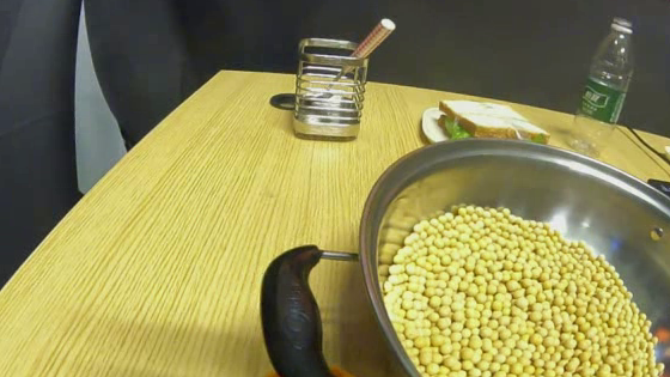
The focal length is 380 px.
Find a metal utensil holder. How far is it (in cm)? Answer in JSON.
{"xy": [330, 74], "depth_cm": 37.9}
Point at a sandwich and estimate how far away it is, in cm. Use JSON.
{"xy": [469, 116], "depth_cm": 40.1}
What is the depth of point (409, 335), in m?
0.182
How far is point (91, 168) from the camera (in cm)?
78.2
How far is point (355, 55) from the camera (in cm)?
35.6
